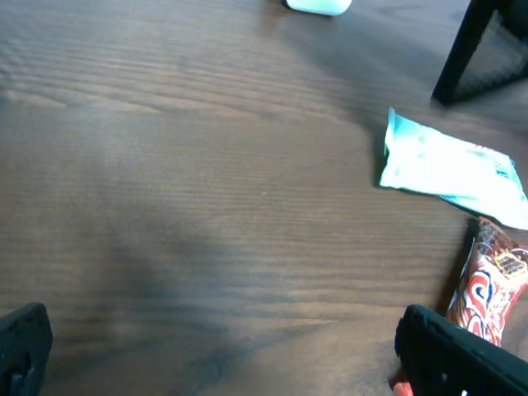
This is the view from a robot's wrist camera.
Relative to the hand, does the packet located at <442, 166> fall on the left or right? Right.
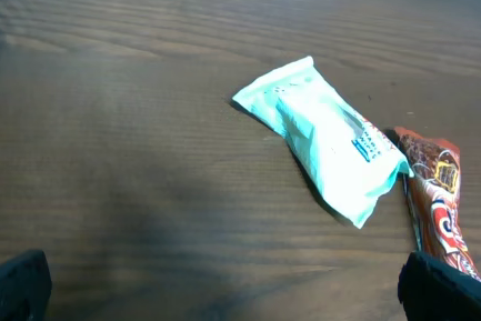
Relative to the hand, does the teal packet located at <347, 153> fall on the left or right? Right.
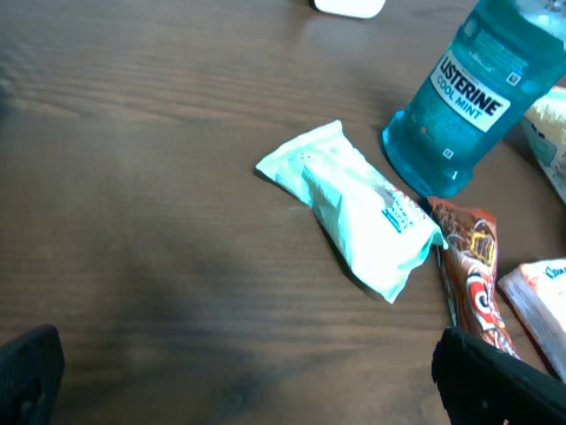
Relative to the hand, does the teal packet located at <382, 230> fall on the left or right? Right.
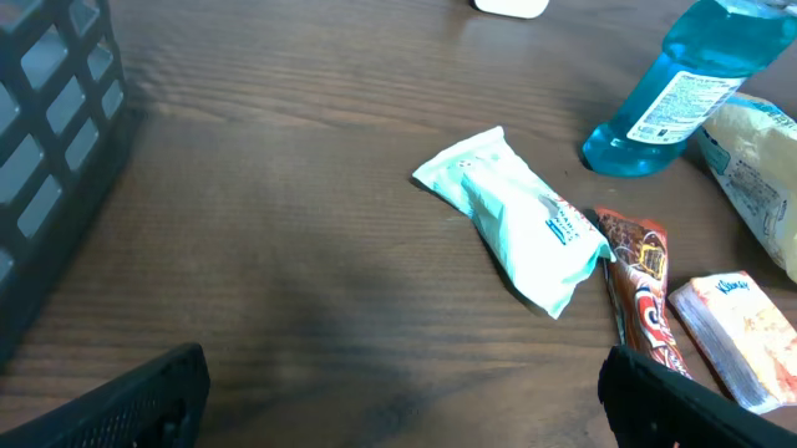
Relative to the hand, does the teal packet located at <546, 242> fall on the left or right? Right.
